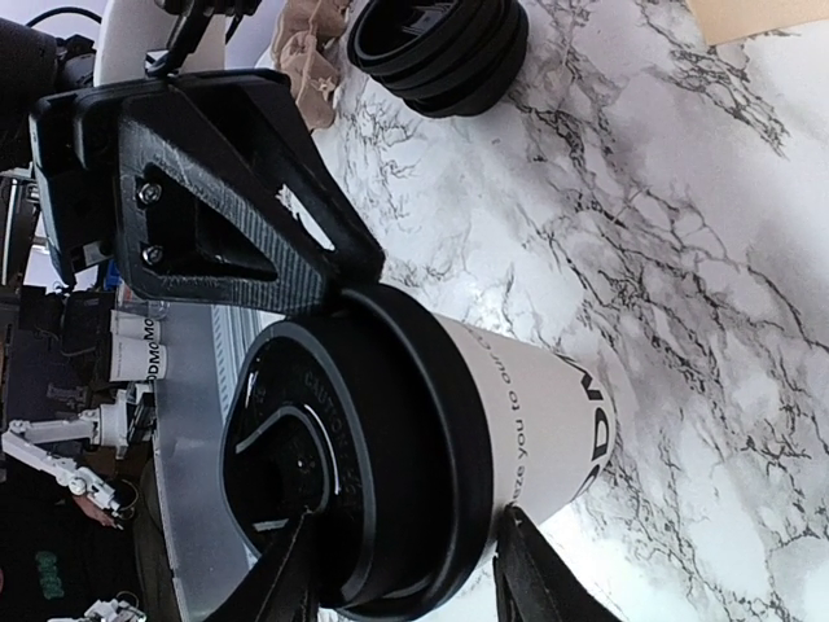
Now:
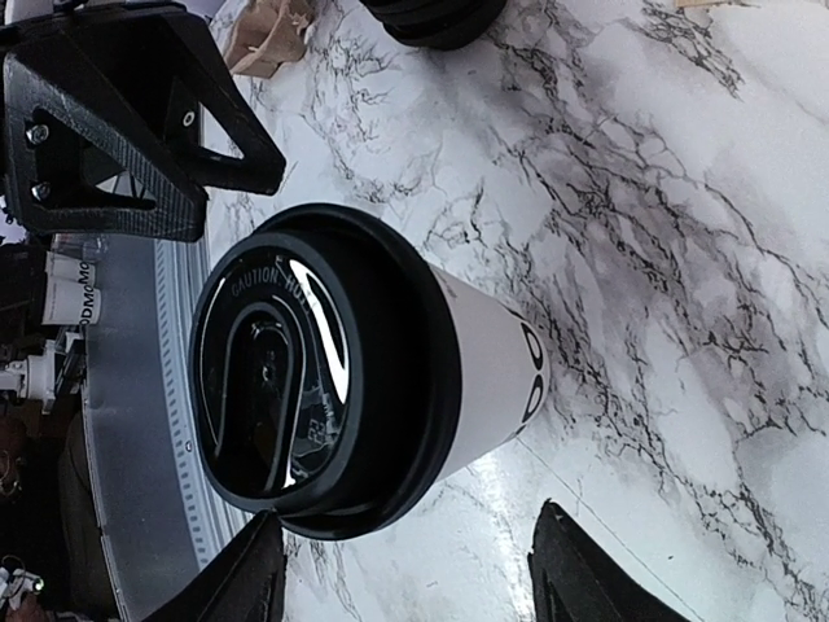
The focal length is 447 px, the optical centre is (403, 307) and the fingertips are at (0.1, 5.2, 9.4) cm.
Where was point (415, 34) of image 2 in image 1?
[437, 106]
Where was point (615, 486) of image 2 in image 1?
[644, 588]
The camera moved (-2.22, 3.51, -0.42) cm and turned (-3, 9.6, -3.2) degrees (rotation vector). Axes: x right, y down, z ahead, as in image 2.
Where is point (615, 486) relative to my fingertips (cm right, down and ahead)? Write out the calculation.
Match in image 1: (644, 588)
Lens distortion: too large to triangulate
Depth by eye ≈ 16.0 cm
Right of the camera ≈ 8.7 cm
Down from the camera ≈ 7.4 cm
Offset = (right, down, depth) − fingertips = (8.7, 7.4, 16.0) − (0.1, 5.2, 9.4) = (8.6, 2.2, 6.6) cm
If I closed now, would that point be between the fingertips? no
